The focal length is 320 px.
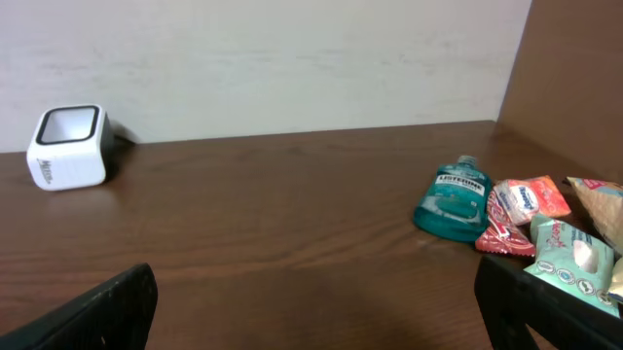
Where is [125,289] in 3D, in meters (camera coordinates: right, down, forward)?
(-0.047, 0.029, 0.080)

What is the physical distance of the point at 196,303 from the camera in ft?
0.940

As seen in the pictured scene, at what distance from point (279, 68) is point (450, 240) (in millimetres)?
377

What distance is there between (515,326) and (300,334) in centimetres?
21.1

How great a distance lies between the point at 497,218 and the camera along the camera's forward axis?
14.07 inches

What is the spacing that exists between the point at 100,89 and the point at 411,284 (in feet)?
1.786

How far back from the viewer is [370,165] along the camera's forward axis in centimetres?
50.8

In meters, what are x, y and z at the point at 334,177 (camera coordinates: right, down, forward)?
(0.039, 0.006, 0.478)

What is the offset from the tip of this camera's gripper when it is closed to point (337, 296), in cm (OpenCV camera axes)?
(2.7, 8.0, 20.0)

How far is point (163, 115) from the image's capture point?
0.549 metres

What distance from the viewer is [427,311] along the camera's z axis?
28.0cm

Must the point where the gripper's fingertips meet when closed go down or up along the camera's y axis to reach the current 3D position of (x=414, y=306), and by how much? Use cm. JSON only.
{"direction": "down", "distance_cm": 8.5}

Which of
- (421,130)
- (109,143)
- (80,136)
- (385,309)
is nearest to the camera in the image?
(385,309)

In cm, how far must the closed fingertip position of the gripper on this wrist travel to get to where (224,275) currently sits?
24.5

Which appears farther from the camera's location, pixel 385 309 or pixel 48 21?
pixel 48 21

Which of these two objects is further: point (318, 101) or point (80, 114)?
point (318, 101)

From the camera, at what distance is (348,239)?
36.1 centimetres

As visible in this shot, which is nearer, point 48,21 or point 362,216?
point 362,216

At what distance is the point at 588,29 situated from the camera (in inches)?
18.37

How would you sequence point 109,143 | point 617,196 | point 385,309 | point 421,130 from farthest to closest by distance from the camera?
point 421,130 → point 109,143 → point 617,196 → point 385,309

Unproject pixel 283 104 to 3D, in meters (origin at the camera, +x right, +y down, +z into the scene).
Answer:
(-0.045, -0.125, 0.572)

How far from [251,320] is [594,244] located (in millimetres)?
341

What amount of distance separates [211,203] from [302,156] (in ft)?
0.593

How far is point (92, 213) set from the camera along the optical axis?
400 mm

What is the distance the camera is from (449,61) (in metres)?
0.578

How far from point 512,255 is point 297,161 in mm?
319

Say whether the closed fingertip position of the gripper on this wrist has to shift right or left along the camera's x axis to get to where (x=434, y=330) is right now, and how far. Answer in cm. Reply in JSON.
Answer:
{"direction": "right", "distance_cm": 10.6}
